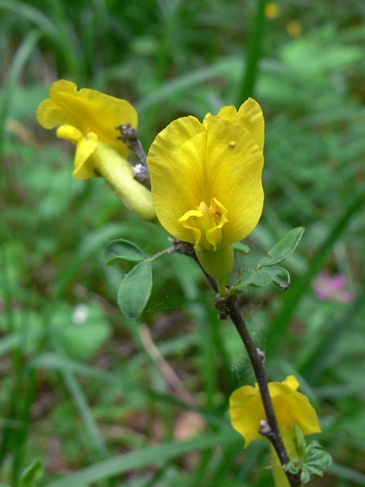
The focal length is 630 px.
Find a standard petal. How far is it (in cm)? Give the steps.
Pixel: (233, 176)
Edge pixels: (224, 119), (243, 237)
Span in pixels = √((243 − 224)² + (237 − 119)²) = 120 px
Actual span ≈ 1.7 cm
Distance from the camera = focal length × actual span / span in pixels = 630 × 1.7 / 120 = 8.9 cm
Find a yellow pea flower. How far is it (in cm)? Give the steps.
Pixel: (210, 181)
Edge pixels: (220, 288), (221, 108)
Span in pixels = √((221 − 220)² + (288 − 108)²) = 180 px
Actual span ≈ 2.5 cm
Distance from the camera = focal length × actual span / span in pixels = 630 × 2.5 / 180 = 8.8 cm
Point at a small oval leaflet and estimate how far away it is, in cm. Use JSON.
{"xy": [136, 290], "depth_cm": 9.1}
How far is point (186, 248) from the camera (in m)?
0.097
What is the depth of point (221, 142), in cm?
8.7
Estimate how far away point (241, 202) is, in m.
0.087
